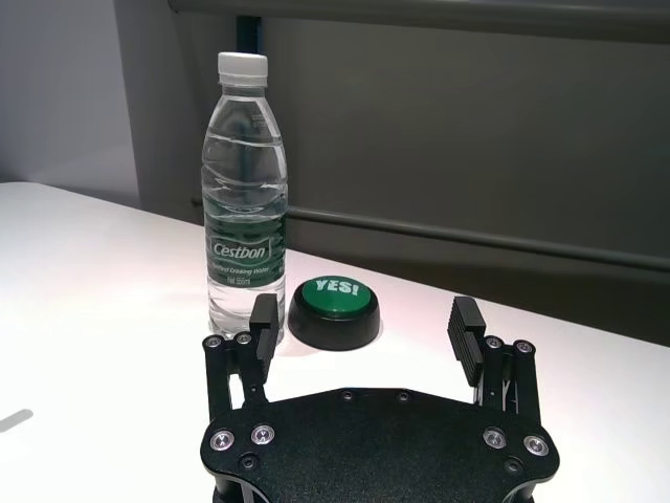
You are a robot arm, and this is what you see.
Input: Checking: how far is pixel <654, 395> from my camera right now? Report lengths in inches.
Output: Around 13.2 inches.
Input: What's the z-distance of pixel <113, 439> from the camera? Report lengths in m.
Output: Close to 0.260 meters.
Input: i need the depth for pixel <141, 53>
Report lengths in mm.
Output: It's roughly 594 millimeters from the lens.
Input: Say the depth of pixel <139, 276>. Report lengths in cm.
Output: About 44.7 centimeters from the camera.
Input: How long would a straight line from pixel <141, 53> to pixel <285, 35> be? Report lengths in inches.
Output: They're about 13.5 inches apart.
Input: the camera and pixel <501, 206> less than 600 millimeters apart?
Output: no
